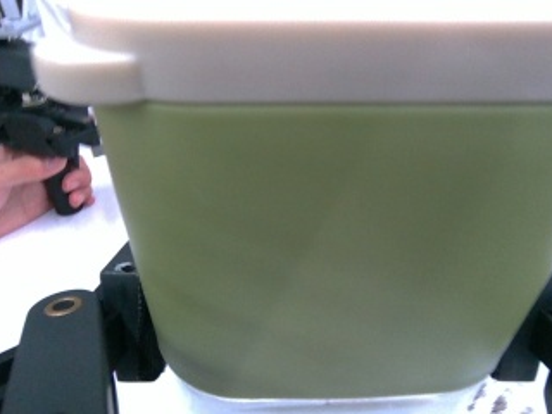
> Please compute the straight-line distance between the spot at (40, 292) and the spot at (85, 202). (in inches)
Around 4.3 in.
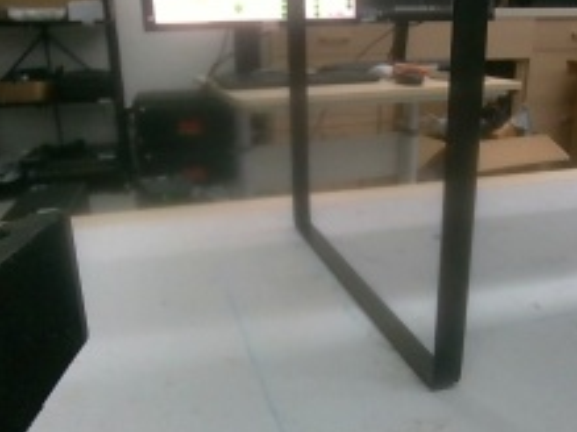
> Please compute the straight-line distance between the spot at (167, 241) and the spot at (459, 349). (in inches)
Around 8.6 in.
